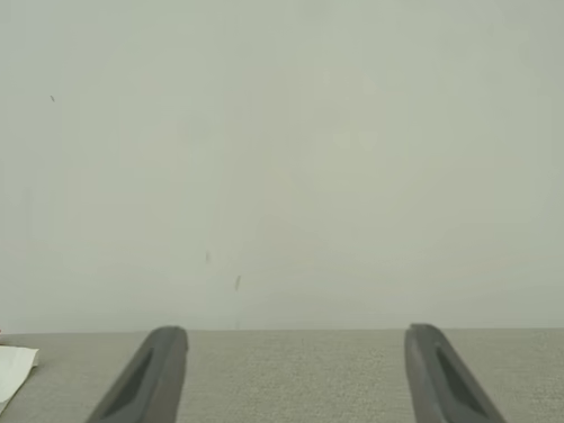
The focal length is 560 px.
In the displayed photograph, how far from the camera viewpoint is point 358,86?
57.4 centimetres

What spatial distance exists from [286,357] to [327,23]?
0.324 m

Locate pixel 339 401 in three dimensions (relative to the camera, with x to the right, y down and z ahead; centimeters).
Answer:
(3.9, 12.8, 36.0)

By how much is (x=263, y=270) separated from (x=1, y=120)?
0.360m

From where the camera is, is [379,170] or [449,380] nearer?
[449,380]

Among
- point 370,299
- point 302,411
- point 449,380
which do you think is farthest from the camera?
point 370,299

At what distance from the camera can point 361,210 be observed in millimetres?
594

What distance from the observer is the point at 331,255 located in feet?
2.013

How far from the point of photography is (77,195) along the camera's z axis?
698 millimetres

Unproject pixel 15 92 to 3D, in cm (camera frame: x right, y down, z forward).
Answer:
(-30.6, -13.3, 69.5)

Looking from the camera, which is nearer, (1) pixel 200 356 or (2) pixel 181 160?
(1) pixel 200 356

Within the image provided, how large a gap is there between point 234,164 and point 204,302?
0.170m

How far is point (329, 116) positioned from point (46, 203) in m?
0.369

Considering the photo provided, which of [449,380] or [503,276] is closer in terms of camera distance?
[449,380]

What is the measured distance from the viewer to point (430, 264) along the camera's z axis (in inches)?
22.89

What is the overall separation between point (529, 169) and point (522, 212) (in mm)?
41

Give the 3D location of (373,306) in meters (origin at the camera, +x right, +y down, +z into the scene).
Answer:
(0.102, 0.105, 0.610)

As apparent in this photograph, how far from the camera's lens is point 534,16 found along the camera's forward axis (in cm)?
51.7

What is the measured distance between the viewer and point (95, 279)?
71.3cm

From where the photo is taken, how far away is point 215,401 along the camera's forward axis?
0.390m

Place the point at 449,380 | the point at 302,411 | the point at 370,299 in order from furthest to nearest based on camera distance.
the point at 370,299 > the point at 302,411 > the point at 449,380

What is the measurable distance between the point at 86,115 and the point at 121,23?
107 millimetres

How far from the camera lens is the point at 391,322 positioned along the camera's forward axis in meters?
0.606
